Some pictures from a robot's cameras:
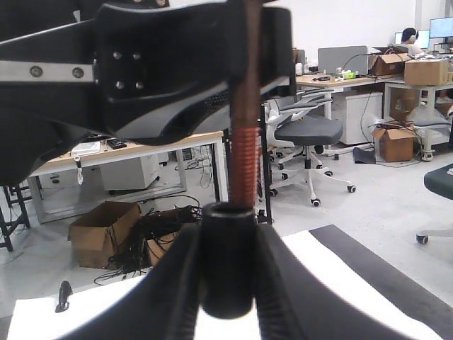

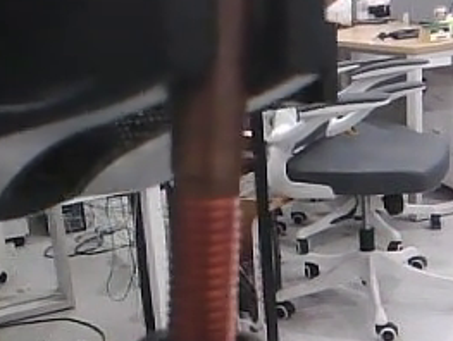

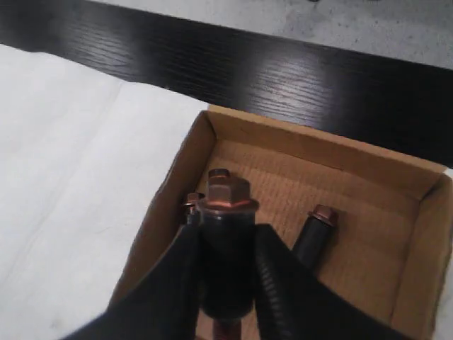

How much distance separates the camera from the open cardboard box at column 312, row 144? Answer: The depth is 0.25 m.
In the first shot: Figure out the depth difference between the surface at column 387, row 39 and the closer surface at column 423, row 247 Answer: Close to 2.79 m.
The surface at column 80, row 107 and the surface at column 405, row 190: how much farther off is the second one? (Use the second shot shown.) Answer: It's 2.28 m farther away.
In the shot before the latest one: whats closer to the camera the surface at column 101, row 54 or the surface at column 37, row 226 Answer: The surface at column 101, row 54.
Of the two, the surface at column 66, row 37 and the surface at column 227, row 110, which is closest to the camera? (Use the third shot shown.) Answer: Pretty sure it's the surface at column 227, row 110.
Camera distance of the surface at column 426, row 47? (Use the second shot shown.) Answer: 3.22 m from the camera.
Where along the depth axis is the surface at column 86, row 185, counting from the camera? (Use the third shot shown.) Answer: Around 0.31 m.
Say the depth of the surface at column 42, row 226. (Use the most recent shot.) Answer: I'd say 0.30 m.
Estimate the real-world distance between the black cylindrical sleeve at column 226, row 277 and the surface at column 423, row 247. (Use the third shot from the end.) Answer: Looks like 2.06 m.
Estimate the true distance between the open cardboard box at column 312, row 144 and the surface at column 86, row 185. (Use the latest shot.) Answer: roughly 0.20 m
